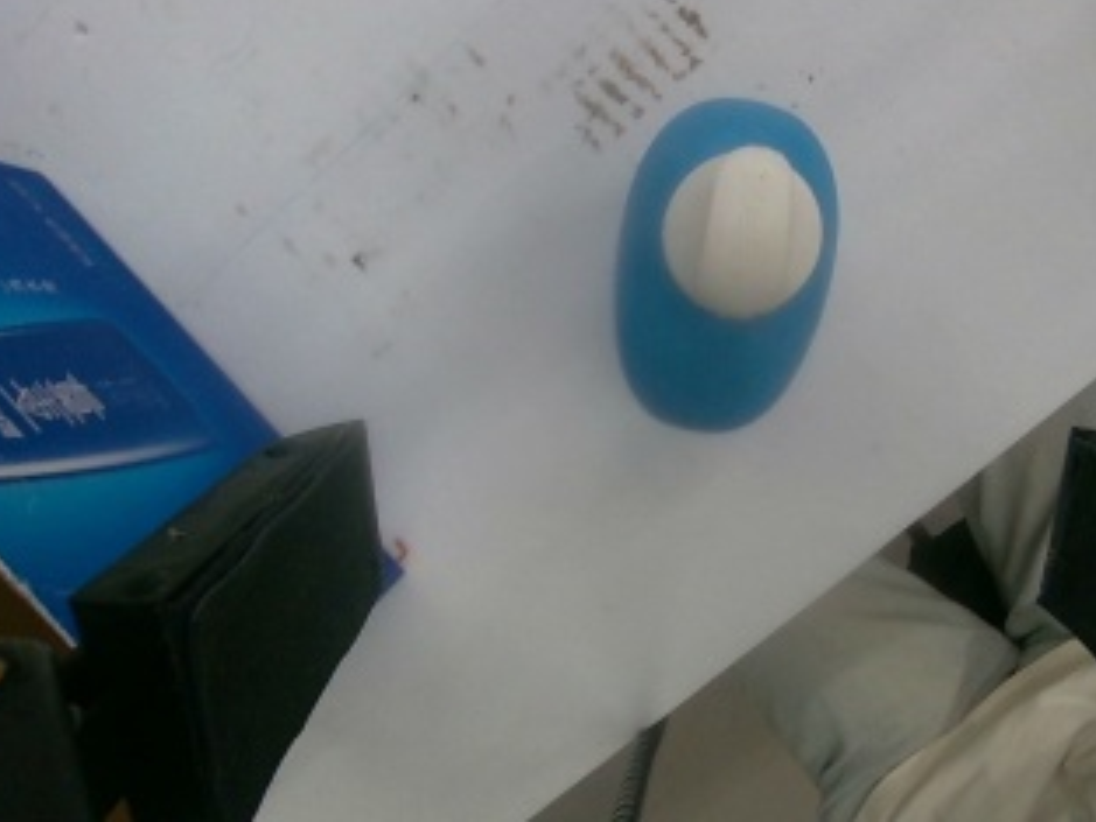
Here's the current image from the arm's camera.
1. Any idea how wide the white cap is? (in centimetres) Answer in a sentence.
The white cap is roughly 3.2 cm across.
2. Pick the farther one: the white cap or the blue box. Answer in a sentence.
Between the white cap and the blue box, the object deeper in the scene is the blue box.
